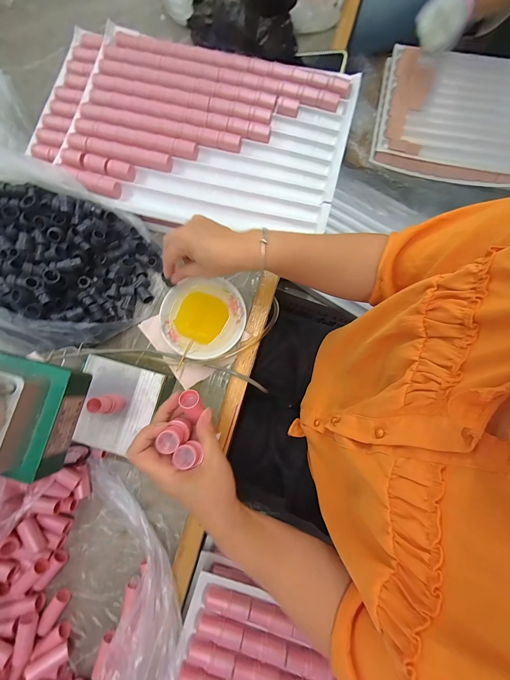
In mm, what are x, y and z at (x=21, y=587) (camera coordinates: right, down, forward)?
(-327, 346, 397)

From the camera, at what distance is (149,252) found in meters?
0.469

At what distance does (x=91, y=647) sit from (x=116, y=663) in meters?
0.094

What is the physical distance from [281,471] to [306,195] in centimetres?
45.9

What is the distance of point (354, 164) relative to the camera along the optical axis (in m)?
0.740

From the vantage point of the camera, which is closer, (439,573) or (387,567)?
(439,573)

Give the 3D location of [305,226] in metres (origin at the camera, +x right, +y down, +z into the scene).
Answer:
(0.078, -0.174, 0.433)

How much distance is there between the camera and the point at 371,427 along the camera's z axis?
0.279 metres

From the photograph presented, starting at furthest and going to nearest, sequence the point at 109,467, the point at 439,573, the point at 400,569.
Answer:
the point at 109,467
the point at 400,569
the point at 439,573

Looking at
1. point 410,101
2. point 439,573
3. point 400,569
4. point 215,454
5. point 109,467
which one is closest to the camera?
point 439,573

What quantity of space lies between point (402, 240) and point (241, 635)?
20.41 inches

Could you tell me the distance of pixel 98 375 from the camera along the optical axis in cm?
41.8

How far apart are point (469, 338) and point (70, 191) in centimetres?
54.2

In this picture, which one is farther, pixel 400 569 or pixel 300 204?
pixel 300 204

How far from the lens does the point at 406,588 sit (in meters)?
0.201

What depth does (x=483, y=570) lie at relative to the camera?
165mm

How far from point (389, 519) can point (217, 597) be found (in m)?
0.285

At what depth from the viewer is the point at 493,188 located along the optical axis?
71.4 cm

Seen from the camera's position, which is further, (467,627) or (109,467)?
(109,467)

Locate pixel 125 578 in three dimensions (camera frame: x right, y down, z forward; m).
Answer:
(-0.187, 0.345, 0.409)

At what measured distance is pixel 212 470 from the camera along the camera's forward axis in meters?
0.284

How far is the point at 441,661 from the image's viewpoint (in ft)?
0.531

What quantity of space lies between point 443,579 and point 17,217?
0.639 metres
